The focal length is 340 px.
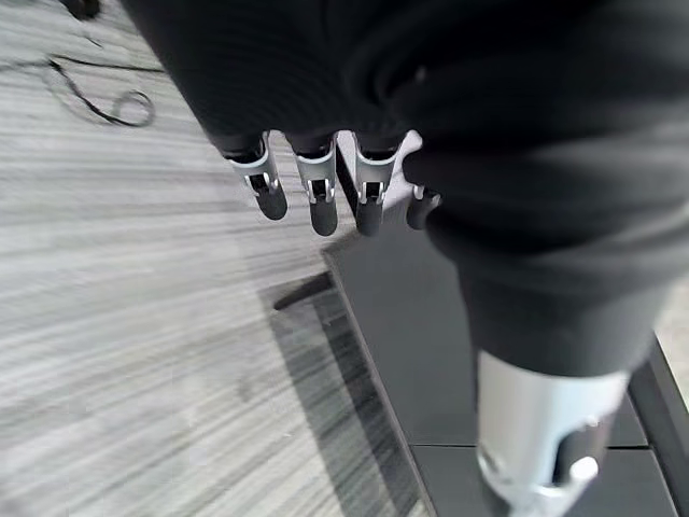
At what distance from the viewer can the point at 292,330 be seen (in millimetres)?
747

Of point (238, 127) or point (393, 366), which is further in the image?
point (393, 366)

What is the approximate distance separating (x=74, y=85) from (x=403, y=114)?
29.80 inches

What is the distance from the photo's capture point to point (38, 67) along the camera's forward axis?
534mm

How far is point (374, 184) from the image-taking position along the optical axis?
154 mm

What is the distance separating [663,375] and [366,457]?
0.640m

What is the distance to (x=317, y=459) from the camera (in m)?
0.708

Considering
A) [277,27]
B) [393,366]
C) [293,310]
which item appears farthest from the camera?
[293,310]

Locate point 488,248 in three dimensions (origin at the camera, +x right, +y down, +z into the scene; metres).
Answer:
(0.025, -0.006, 0.062)

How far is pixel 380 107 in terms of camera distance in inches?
2.64

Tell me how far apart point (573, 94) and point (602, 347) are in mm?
43

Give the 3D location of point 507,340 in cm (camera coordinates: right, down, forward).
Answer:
(3.2, 1.2, 6.8)

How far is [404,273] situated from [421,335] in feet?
0.313

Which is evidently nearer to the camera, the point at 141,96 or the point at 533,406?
the point at 533,406

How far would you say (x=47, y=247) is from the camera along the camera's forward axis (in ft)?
1.596

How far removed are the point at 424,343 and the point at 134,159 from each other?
59.7 centimetres

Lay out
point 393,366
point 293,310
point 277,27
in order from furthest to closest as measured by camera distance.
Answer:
point 293,310
point 393,366
point 277,27

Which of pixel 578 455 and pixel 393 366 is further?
pixel 393 366

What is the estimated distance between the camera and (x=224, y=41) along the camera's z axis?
2.32 inches

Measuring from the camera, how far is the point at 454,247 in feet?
0.224

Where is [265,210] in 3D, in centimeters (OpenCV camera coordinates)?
(-4.2, -3.3, 16.3)

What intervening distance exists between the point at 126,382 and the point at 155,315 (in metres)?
0.111

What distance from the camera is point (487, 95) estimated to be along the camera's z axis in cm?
5.2
